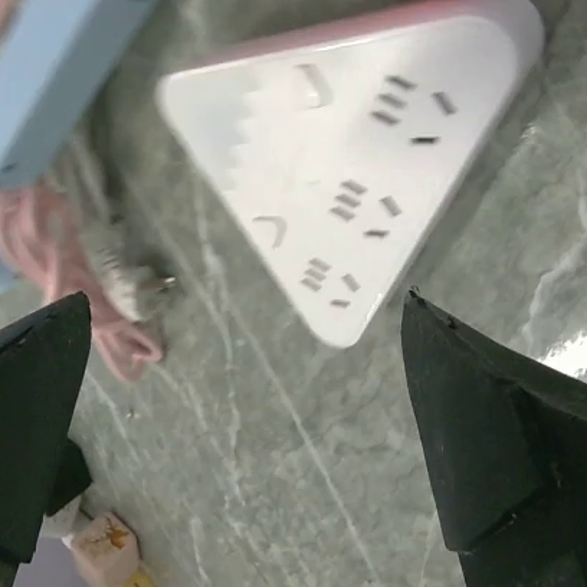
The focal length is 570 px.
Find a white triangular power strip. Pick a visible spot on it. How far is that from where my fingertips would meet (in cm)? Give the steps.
Where the fingertips would meet: at (242, 309), depth ≈ 14.9 cm
White triangular power strip: at (367, 177), depth ≈ 19.3 cm
Forward = object depth - fingertip depth = 19.3 - 14.9 = 4.4 cm
Right of the fingertips ≈ 4.1 cm
Down from the fingertips ≈ -3.9 cm
Straight-line distance = sqrt(forward^2 + right^2 + down^2) = sqrt(4.4^2 + 4.1^2 + (-3.9)^2) = 7.2 cm
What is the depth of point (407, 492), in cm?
30.0
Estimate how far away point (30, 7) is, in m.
0.231
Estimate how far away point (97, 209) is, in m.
0.359
